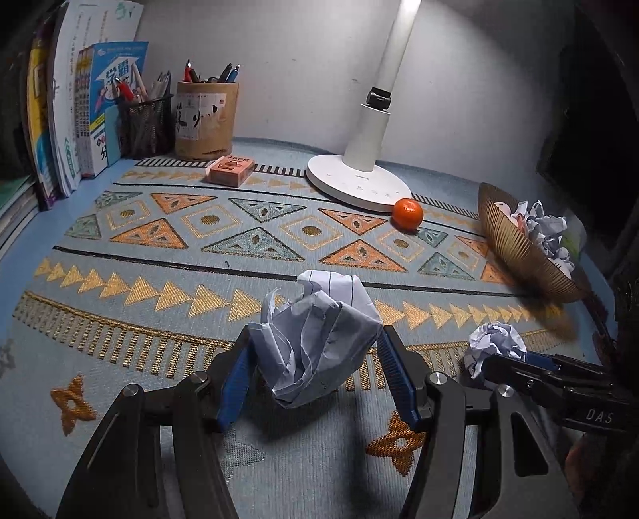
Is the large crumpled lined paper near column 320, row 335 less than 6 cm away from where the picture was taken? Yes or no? No
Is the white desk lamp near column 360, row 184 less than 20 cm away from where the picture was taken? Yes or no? No
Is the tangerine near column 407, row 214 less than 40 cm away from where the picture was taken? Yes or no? Yes
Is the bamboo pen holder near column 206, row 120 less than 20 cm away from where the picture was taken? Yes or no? No
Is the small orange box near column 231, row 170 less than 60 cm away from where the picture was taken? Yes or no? Yes
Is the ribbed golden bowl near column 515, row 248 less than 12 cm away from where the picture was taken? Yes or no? No
